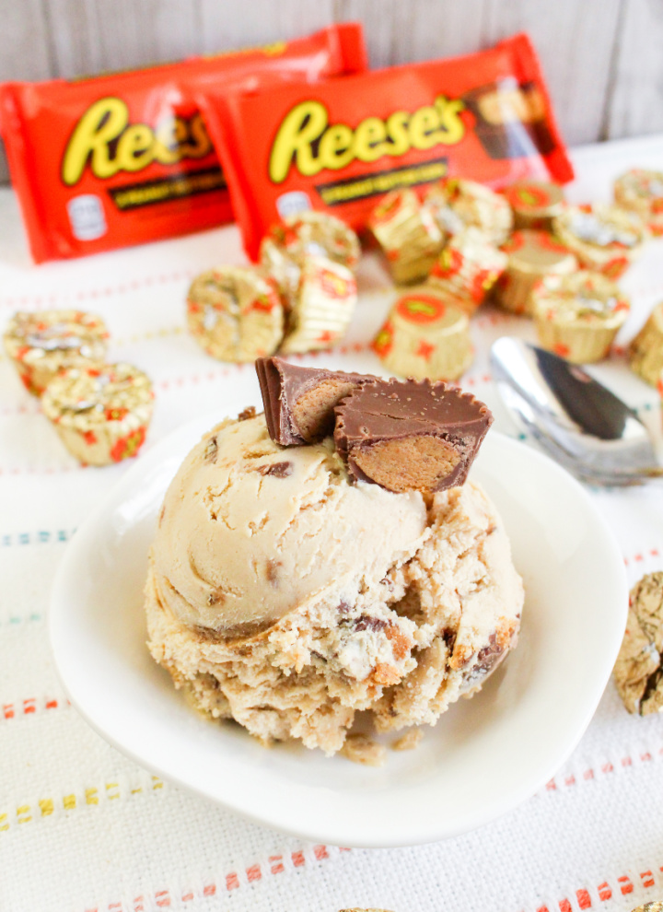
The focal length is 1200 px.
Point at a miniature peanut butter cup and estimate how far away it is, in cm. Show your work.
Location: (410, 435)
Edges: (334, 433), (483, 435)
Span in the image = √((483 − 334)² + (435 − 433)²) = 149 px
Actual span ≈ 3.0 cm
Depth = focal length × actual span ÷ span in the image = 1200 × 3.0 ÷ 149 = 24.2 cm
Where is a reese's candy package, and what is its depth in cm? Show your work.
Location: (384, 136)
Edges: (224, 161), (550, 109)
Span in the image = √((550 − 224)² + (161 − 109)²) = 330 px
Actual span ≈ 12.1 cm
Depth = focal length × actual span ÷ span in the image = 1200 × 12.1 ÷ 330 = 44.0 cm
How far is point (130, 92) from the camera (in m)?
0.418
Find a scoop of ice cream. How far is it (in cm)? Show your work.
Location: (322, 590)
Edges: (151, 554), (516, 631)
Span in the image = √((516 − 151)² + (631 − 554)²) = 373 px
Actual span ≈ 7.5 cm
Depth = focal length × actual span ÷ span in the image = 1200 × 7.5 ÷ 373 = 24.1 cm
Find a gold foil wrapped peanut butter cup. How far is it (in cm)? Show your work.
Location: (100, 411)
Edges: (41, 403), (150, 417)
Span in the image = √((150 − 41)² + (417 − 403)²) = 110 px
Actual span ≈ 3.1 cm
Depth = focal length × actual span ÷ span in the image = 1200 × 3.1 ÷ 110 = 33.8 cm
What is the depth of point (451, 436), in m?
0.237
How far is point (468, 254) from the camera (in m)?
0.399
